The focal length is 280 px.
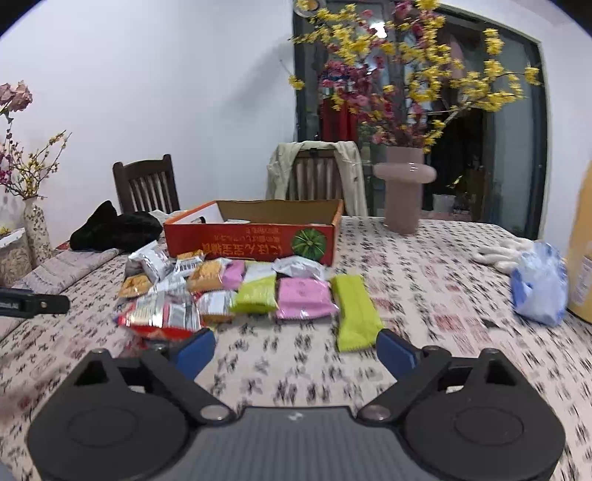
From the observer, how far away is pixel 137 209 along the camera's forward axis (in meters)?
1.028

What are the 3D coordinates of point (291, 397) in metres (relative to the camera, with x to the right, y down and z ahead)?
(-0.005, 0.108, 0.212)

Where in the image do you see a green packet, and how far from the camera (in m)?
[258, 296], 0.313 m

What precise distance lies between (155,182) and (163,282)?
1.040 metres

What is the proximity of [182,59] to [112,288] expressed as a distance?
153.4cm

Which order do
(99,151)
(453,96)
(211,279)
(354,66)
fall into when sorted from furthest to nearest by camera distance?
(453,96), (99,151), (354,66), (211,279)

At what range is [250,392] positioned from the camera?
8.54 inches

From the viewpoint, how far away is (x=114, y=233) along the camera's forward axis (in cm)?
56.8

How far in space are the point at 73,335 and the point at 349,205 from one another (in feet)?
4.394

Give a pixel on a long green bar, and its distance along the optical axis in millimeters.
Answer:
(355, 312), 290 millimeters

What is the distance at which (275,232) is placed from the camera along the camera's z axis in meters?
0.441

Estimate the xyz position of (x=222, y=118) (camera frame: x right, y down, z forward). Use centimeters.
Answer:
(-54.4, -107.4, 174.2)

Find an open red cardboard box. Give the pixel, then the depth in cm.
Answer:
[251,242], 45.8 cm

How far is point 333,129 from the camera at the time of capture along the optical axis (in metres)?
1.392

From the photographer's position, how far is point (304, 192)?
146.0cm

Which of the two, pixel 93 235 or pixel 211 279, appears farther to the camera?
pixel 93 235

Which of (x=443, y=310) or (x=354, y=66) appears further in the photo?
(x=354, y=66)

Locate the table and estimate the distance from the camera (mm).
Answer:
(426, 281), 387 mm

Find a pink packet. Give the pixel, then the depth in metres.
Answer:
(303, 297), 0.321 metres

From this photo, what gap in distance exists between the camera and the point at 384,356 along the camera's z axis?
11.9 cm

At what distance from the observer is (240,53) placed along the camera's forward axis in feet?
5.115

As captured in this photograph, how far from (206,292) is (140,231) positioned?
0.388 m
